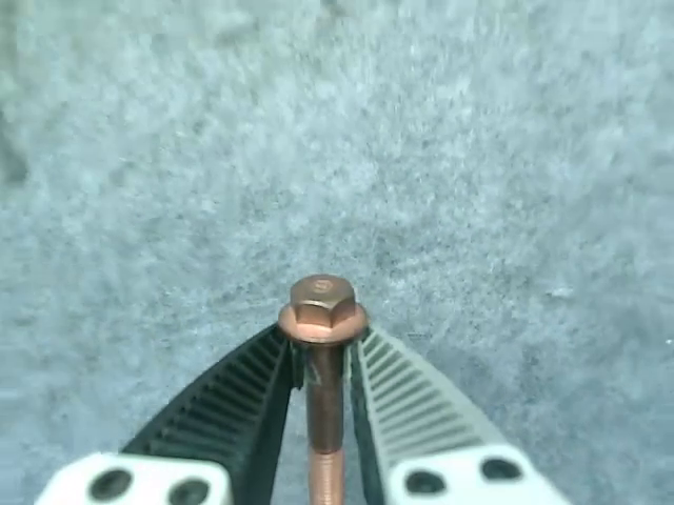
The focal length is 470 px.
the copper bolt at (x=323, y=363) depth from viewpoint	4.4 inches
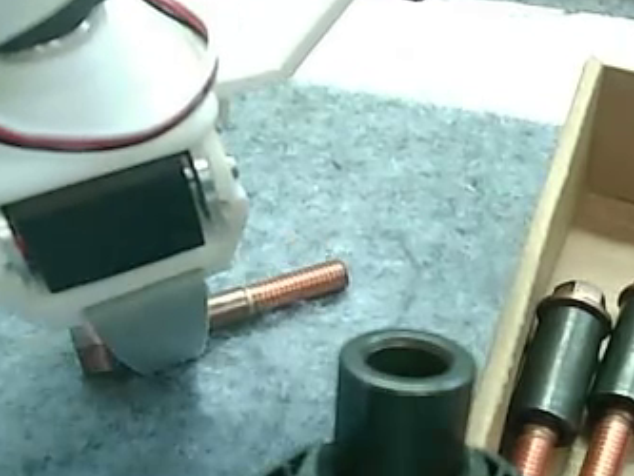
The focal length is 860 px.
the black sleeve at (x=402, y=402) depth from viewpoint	4.4 inches
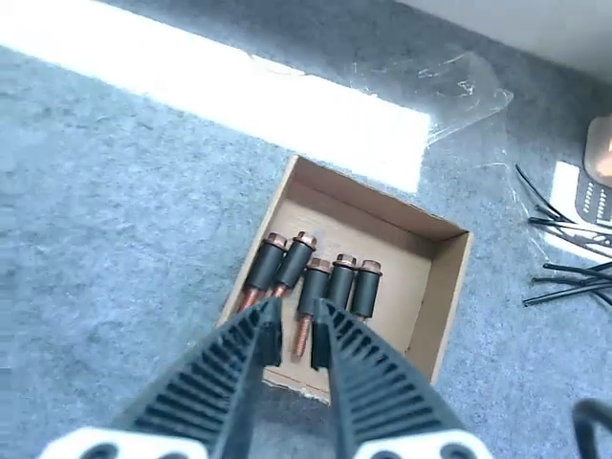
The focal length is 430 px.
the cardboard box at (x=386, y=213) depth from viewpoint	14.0 inches
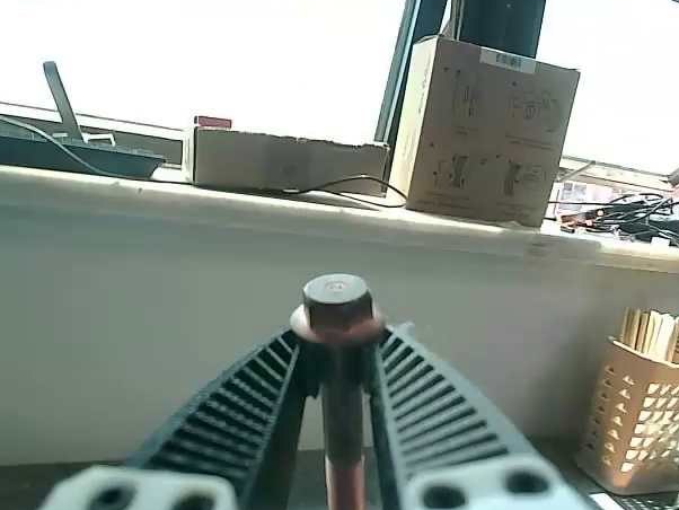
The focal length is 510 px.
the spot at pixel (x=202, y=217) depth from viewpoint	17.7 inches
